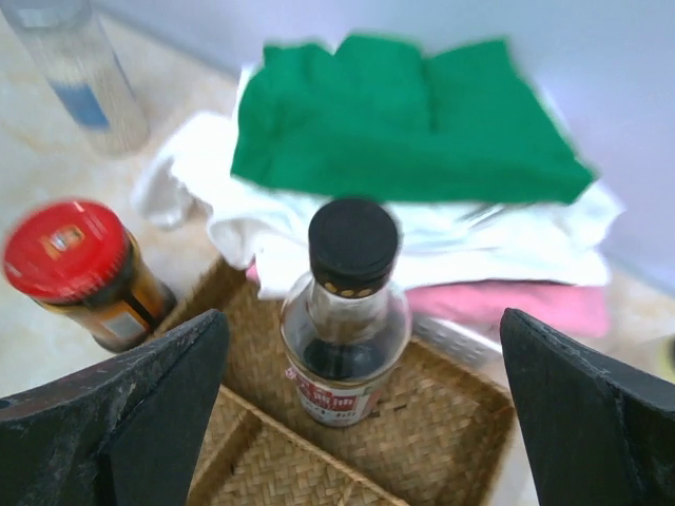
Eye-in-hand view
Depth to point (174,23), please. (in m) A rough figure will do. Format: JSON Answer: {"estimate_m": 0.57}
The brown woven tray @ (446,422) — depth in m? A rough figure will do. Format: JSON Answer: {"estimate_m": 0.36}
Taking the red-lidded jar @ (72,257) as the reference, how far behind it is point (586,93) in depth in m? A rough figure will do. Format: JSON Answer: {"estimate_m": 0.08}
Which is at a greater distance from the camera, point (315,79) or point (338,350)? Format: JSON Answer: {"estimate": "point (315,79)"}
